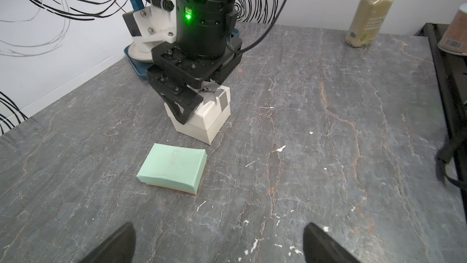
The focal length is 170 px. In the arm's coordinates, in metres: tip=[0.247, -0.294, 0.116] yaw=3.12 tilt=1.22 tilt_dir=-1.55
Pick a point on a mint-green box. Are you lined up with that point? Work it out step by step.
Mint-green box: at (172, 167)
Spot straight below the gripper: (234, 262)
Gap right in the image ≈ -0.073 m
Gap up in the image ≈ 0.090 m
Image right, in the arm's axes = (cos(yaw), sin(yaw)) = (cos(3.12), sin(3.12)) = (-1.000, 0.022)
Image up, in the arm's axes = (-sin(yaw), cos(yaw)) = (-0.022, -1.000)
Move = gap right × image right + gap up × image up = -0.073 × (-1.000, 0.022) + 0.090 × (-0.022, -1.000) = (0.071, -0.092) m
New position = tip + move = (0.247, -0.294) + (0.071, -0.092) = (0.318, -0.386) m
Length of the move = √(0.071² + (-0.092)²) = 0.116 m
Lined up (within 0.02 m)? 0.116 ≥ 0.02, so no
